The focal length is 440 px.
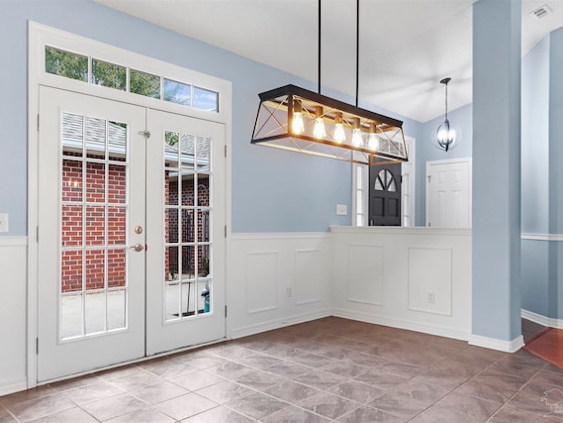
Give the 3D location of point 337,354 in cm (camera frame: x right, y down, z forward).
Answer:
(47, 118, 365)

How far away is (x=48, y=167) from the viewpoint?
2995 millimetres

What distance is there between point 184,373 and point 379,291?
7.97ft

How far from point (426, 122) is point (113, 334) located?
18.5 ft

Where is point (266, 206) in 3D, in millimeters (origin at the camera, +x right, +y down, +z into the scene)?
(-152, -50, 4484)

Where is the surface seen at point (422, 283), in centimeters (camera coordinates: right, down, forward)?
(142, 73, 445)

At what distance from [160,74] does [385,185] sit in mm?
3751

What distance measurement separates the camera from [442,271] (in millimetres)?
4290

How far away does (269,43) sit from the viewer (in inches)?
162

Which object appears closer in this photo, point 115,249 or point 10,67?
point 10,67

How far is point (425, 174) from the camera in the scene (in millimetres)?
7008

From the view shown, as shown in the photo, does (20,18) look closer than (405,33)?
Yes

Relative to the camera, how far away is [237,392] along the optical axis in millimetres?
2794

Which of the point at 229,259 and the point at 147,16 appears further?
the point at 229,259

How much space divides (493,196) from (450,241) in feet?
2.09

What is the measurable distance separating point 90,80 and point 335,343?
9.72 feet

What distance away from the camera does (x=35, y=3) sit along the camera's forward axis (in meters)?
2.91

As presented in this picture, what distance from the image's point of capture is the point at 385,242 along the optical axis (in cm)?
476

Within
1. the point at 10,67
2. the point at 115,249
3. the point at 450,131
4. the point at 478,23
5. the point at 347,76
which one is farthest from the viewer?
the point at 450,131

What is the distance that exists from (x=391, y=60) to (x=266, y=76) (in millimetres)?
1379

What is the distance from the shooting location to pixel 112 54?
3308 mm

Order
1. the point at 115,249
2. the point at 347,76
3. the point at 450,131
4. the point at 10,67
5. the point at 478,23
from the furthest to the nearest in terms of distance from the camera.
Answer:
the point at 450,131 > the point at 347,76 > the point at 478,23 > the point at 115,249 > the point at 10,67

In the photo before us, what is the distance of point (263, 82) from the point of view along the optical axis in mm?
4496
